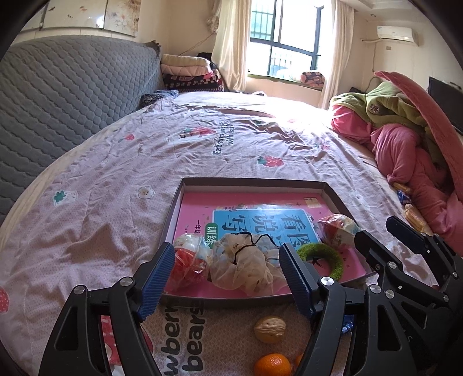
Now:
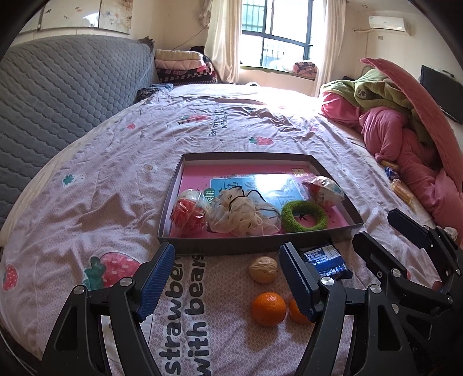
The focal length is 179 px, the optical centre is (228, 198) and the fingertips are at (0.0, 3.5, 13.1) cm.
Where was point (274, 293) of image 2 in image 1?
[279, 355]
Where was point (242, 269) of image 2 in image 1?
[246, 328]
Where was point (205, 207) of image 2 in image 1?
[206, 257]
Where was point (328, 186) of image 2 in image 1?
[347, 228]
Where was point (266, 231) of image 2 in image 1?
[276, 286]
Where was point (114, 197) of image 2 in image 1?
[104, 228]
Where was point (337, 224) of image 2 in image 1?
[353, 270]
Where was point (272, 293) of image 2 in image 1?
[277, 354]
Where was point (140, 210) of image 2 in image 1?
[132, 245]
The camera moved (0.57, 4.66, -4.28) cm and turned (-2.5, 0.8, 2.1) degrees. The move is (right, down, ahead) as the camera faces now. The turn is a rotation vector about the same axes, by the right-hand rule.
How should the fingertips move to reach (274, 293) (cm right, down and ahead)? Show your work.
Match in image 1: (279, 355)
Lens distortion: too large to triangulate
Depth by eye ≈ 17.2 cm
Right of the camera ≈ 5.0 cm
Down from the camera ≈ 10.4 cm
Offset = (right, down, depth) − fingertips = (5.0, 10.4, 17.2) − (0.0, 3.5, 13.1) = (5.0, 6.9, 4.1) cm
Between the fingers? no
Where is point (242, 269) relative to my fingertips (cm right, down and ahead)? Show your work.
Match in image 1: (246, 328)
Lens distortion: too large to triangulate
Depth by eye ≈ 20.6 cm
Right of the camera ≈ 1.6 cm
Down from the camera ≈ 8.7 cm
Offset = (right, down, depth) − fingertips = (1.6, 8.7, 20.6) − (0.0, 3.5, 13.1) = (1.6, 5.2, 7.5) cm
Between the fingers? no
